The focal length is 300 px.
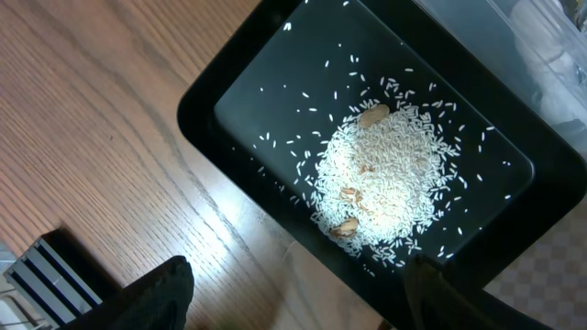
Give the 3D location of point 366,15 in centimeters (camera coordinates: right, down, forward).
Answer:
(5.9, -12.6, 24.7)

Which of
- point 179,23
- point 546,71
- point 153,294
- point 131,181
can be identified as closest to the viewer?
point 153,294

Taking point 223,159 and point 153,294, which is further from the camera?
point 223,159

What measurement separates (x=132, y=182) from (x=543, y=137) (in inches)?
13.79

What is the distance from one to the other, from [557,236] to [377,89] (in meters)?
0.202

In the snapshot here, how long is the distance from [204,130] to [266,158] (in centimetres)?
6.0

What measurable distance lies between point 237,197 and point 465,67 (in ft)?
0.711

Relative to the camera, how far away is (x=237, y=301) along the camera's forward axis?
0.292 metres

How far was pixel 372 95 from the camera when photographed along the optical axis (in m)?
0.254

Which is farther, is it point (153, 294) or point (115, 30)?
point (115, 30)

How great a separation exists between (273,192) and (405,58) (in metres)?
0.161

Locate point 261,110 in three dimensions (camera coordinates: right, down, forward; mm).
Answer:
(-30, -49, 264)

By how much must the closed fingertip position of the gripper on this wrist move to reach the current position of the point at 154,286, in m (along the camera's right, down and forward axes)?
(-0.036, -0.002, -0.018)

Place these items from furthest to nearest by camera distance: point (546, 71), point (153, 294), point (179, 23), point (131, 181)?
point (131, 181)
point (179, 23)
point (546, 71)
point (153, 294)

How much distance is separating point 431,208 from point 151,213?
10.23 inches

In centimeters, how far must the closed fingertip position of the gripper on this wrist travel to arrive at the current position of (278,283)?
20.7

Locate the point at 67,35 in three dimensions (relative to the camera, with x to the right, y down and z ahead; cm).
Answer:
(-21.1, -12.1, 27.2)

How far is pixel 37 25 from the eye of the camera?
274mm

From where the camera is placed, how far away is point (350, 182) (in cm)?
26.2

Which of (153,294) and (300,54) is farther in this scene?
(300,54)

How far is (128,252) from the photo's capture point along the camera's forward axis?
29.4cm

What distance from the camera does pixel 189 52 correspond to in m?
0.266

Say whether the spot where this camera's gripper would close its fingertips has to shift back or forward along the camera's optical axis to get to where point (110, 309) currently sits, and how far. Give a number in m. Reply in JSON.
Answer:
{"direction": "back", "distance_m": 0.032}

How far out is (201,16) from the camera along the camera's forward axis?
26.1 centimetres

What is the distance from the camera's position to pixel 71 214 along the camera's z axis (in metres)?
0.294

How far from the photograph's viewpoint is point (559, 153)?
0.219 meters

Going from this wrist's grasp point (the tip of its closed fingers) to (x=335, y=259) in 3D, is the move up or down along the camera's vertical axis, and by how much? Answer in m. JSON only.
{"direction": "down", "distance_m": 0.049}
